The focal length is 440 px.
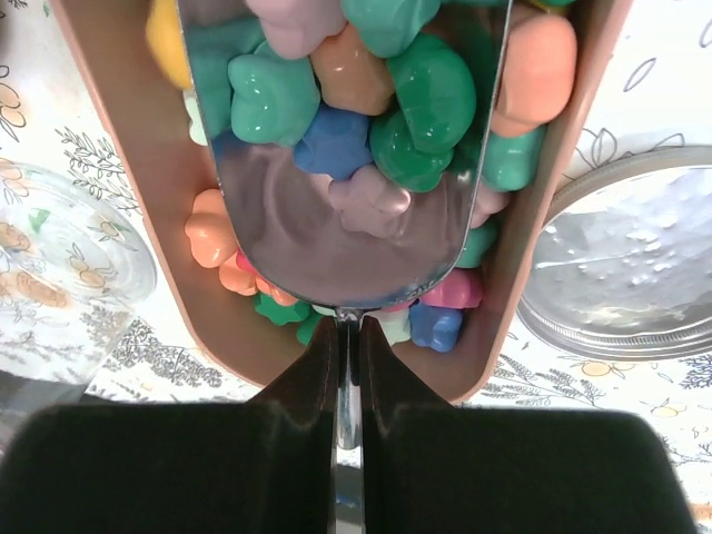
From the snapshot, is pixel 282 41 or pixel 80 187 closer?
pixel 282 41

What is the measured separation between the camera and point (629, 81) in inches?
4.37

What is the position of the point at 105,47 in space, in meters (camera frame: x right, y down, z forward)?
(-0.053, -0.048, 0.091)

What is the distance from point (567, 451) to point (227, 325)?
0.140m

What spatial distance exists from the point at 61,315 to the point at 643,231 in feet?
0.923

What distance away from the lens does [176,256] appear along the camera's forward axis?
5.11 inches

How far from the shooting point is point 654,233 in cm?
13.7

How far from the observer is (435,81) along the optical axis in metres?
0.081

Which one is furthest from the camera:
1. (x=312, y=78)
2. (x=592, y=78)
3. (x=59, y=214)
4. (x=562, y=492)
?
(x=59, y=214)

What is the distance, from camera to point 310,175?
11.2cm

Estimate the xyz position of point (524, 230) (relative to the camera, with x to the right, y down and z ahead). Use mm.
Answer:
(39, -10, 102)

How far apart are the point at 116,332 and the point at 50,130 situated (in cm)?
12.6

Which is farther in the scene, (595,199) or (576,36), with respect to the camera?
(595,199)

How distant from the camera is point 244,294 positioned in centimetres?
15.5

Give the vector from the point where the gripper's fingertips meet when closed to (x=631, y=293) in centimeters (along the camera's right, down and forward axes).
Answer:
(10.0, -1.1, 0.7)

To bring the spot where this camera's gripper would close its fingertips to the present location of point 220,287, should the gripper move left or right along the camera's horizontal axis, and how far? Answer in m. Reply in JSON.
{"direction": "left", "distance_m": 0.046}

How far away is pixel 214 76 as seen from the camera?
0.087m

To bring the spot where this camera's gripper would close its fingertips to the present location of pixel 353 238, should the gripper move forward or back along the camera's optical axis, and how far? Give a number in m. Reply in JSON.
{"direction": "back", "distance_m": 0.030}

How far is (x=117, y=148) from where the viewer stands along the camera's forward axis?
0.102 metres

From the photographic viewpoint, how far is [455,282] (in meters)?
0.138

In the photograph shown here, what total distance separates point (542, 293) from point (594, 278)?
0.018m

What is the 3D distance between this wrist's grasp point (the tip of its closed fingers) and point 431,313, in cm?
2.8

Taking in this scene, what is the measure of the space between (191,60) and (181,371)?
0.219 metres

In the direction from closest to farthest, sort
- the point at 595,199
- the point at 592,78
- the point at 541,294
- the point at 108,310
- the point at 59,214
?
1. the point at 592,78
2. the point at 595,199
3. the point at 541,294
4. the point at 59,214
5. the point at 108,310

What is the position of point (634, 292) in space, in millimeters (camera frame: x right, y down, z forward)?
(100, 7, 155)

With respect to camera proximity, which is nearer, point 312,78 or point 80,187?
point 312,78

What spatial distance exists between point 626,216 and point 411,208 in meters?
0.072
